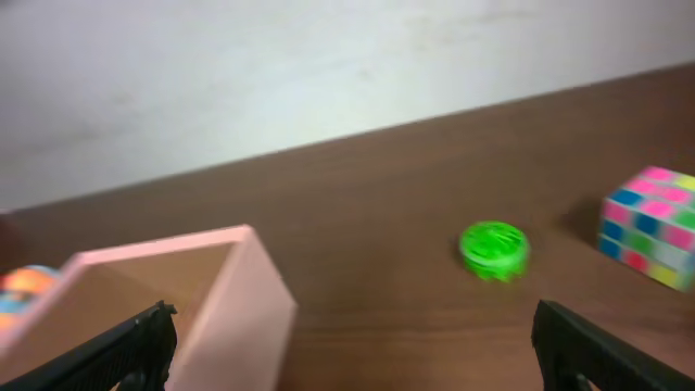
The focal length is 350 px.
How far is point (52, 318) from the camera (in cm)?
29.3
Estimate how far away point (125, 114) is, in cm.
68.3
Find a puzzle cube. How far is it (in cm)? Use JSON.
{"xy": [647, 222], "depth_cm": 24.2}
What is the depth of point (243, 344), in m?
0.24
